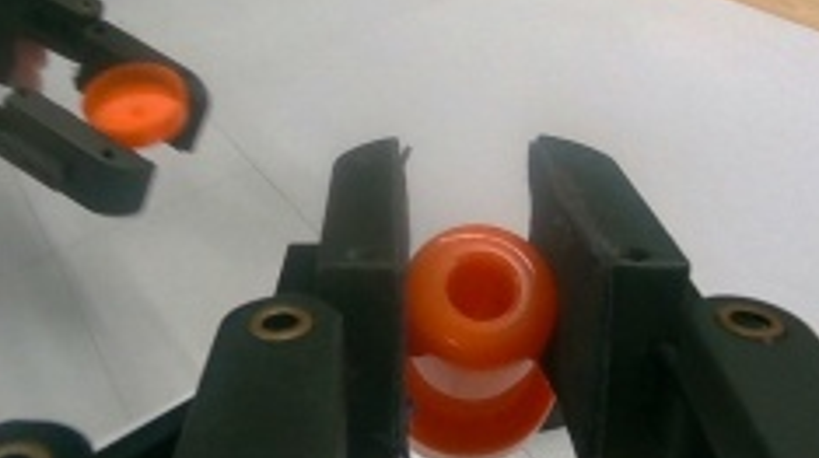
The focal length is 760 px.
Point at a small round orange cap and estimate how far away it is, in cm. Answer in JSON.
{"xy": [134, 106], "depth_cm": 19.9}
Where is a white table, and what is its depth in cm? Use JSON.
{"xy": [712, 124], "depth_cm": 34.9}
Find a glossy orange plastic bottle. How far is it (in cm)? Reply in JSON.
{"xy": [477, 333], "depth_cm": 8.8}
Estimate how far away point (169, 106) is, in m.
0.200
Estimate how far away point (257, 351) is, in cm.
6.6
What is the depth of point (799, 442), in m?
0.055
